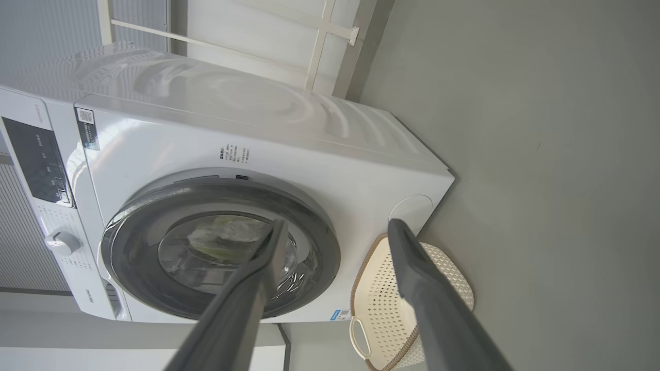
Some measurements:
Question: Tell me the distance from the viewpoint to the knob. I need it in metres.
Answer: 0.437

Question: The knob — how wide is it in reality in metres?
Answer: 0.049

